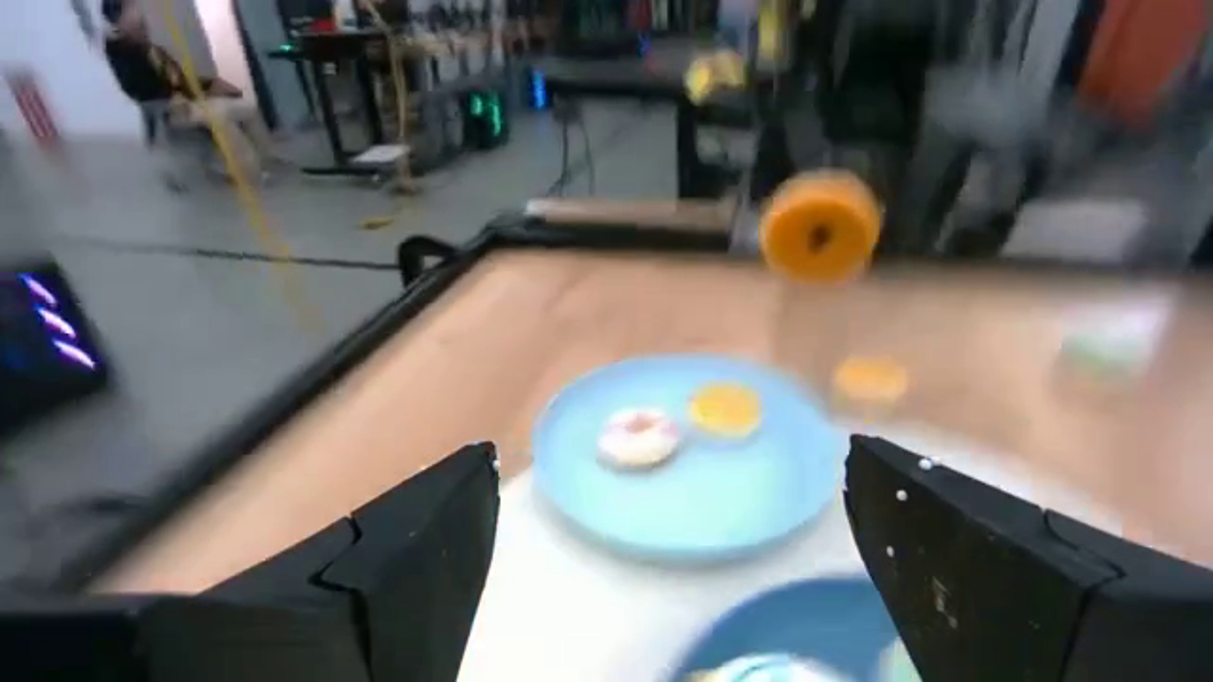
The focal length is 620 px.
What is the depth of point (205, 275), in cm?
294.1
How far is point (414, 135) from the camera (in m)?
4.257
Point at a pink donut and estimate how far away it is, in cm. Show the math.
Pixel: (637, 440)
Edges: (597, 440), (679, 440)
Span in pixels = 679 − 597 = 82 px
Physical span ≈ 5.2 cm
Distance = focal length × physical span ÷ span in pixels = 620 × 5.2 ÷ 82 = 39.3 cm
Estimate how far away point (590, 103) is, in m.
1.183
